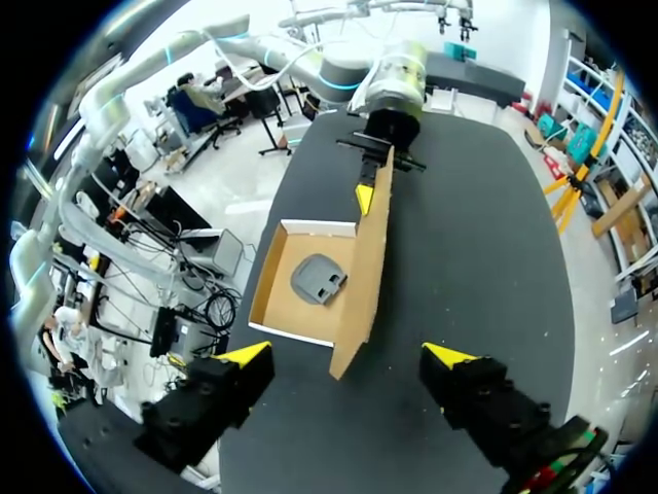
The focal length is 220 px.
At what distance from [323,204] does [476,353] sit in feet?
1.327

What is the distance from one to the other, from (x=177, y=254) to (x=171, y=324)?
465 mm

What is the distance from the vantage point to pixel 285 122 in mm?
1503

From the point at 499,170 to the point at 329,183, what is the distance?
44.9cm

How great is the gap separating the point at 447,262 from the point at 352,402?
0.280 m

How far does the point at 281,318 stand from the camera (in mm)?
350

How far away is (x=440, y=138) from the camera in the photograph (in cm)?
49.0

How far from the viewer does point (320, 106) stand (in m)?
1.440

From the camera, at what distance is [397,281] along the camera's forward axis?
0.348m

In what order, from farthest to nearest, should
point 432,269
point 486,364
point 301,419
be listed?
point 432,269 → point 301,419 → point 486,364

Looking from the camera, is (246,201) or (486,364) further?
(246,201)

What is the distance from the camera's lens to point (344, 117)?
1.929ft

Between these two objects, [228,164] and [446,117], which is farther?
[228,164]

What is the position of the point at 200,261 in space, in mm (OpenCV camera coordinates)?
(-805, -12, 1025)

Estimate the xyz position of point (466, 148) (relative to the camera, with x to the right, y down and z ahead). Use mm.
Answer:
(339, -319, 464)

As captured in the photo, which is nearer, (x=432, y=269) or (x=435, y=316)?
(x=435, y=316)

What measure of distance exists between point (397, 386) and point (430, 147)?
54.8 centimetres

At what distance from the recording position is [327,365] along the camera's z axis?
309 mm

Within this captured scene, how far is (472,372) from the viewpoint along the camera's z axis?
0.063 m

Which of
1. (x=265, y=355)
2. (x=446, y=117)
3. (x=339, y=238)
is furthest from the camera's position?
(x=446, y=117)

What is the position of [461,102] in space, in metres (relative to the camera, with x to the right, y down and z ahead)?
(1.451, -1.999, 1.807)

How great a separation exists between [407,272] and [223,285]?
1.141 metres

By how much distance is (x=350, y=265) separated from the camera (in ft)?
1.212
